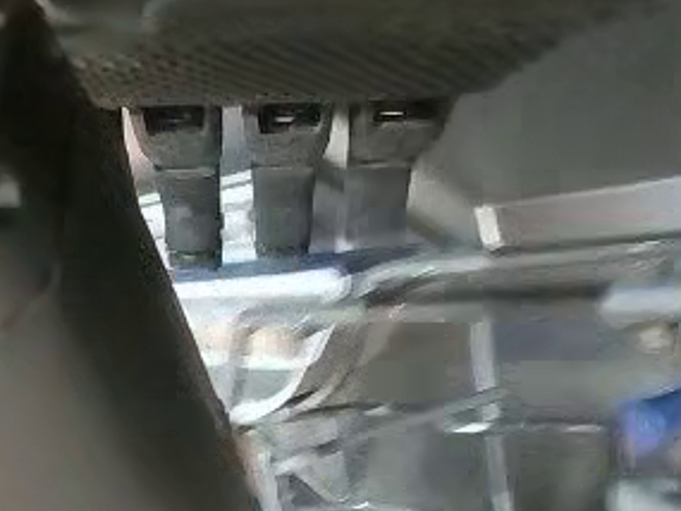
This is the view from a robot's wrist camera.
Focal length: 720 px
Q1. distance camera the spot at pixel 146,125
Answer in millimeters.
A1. ~112 mm

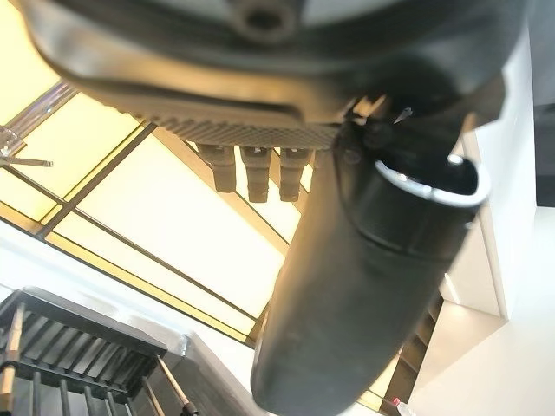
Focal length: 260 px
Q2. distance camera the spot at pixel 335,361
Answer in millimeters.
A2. ~81 mm

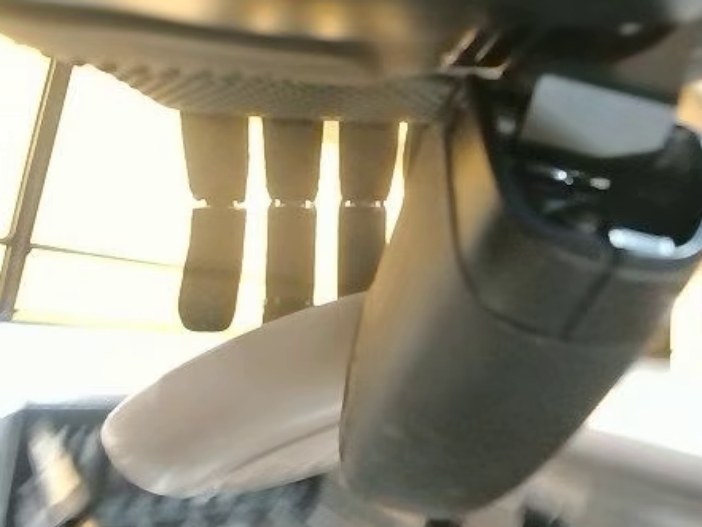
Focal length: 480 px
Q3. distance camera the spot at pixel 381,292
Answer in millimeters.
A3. ~81 mm

